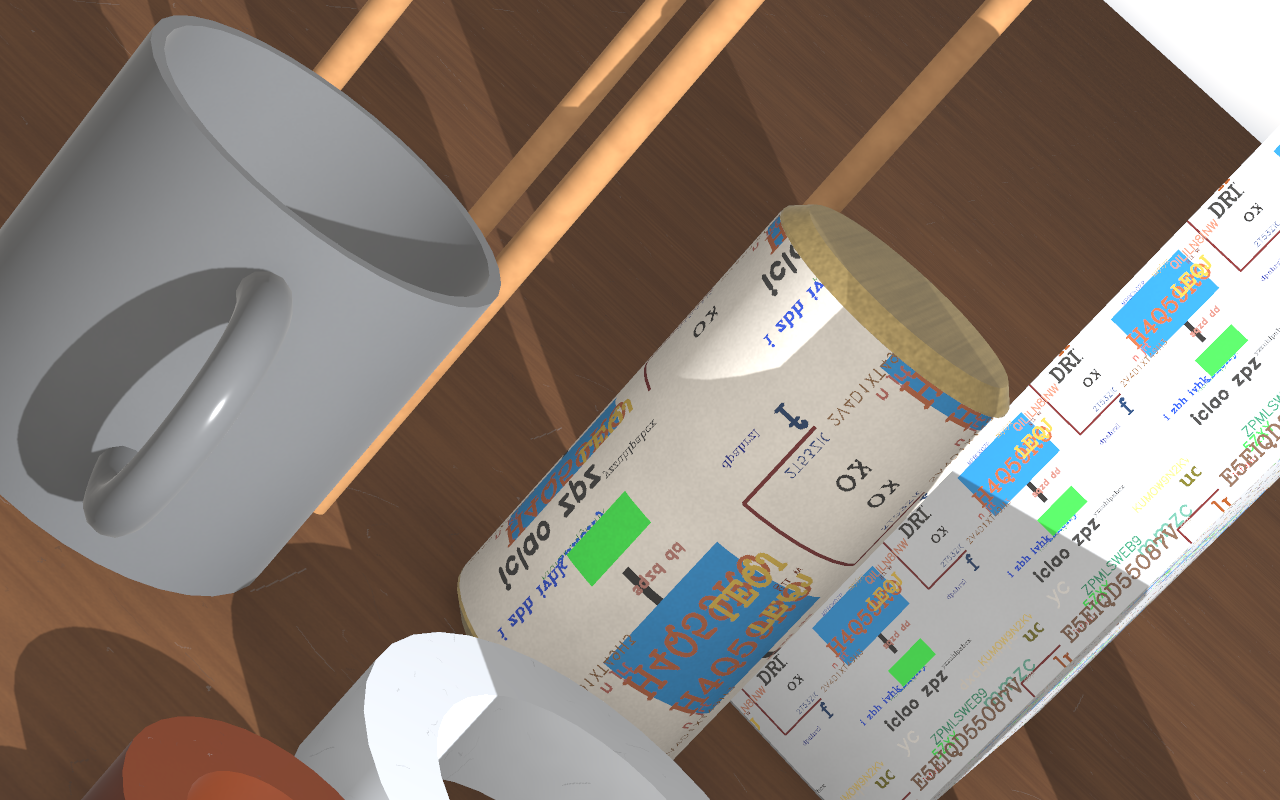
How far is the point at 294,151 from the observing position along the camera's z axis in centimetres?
49.1

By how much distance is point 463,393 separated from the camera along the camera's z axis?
637 millimetres

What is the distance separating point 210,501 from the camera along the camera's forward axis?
0.44m

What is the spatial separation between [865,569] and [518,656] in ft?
0.45

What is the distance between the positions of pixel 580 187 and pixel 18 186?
0.470 ft

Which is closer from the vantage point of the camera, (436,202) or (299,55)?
(436,202)

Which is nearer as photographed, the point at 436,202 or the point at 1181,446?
the point at 436,202

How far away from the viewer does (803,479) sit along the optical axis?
1.598 ft

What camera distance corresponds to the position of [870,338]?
0.48 m

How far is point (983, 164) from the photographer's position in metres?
1.69

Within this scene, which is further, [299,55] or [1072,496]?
[299,55]

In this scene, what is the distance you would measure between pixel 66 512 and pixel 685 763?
17.9 cm

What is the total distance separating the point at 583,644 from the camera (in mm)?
504

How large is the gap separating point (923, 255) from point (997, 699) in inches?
27.74

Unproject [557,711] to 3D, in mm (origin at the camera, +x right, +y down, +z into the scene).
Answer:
(-17, 63, 469)

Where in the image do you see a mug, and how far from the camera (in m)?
(169, 283), 0.419 m

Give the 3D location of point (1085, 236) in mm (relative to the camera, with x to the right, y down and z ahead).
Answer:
(340, -125, 1773)

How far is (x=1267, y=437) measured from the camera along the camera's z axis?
1.789 ft
